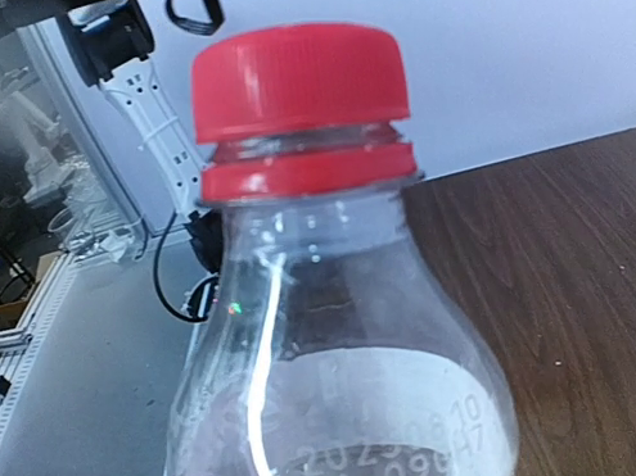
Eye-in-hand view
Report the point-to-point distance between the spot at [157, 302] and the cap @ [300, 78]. 64.7 centimeters.
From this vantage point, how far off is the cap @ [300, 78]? 5.3 centimeters.
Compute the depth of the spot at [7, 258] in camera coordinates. 218.6 centimeters.
